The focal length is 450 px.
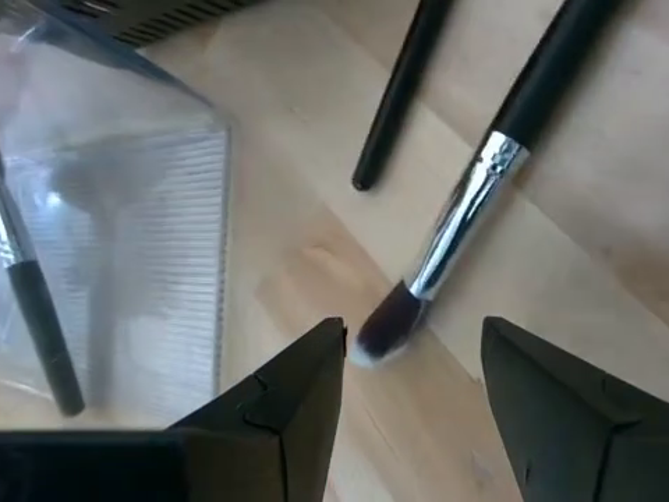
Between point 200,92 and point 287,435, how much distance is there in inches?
6.63

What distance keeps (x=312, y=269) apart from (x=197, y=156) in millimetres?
76

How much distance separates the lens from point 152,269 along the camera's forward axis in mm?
202

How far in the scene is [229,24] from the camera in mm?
184

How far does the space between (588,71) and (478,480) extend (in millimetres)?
110

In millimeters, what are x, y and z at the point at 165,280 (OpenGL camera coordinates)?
(-71, -13, -197)

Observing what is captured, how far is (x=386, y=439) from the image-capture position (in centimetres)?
13.3

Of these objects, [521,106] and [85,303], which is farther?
[85,303]

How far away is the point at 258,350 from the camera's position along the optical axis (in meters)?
0.17

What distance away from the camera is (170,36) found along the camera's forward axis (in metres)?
0.20

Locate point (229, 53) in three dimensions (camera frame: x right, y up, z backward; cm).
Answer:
(-4.1, 7.8, -18.4)

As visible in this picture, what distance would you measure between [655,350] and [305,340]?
79 mm

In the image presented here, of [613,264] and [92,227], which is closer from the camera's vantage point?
[613,264]

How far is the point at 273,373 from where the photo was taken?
7.7 cm

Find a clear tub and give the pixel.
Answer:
(106,251)

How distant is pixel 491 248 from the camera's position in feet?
0.39

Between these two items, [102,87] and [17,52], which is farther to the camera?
[17,52]

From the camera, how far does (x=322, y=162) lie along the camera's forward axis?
15.4cm
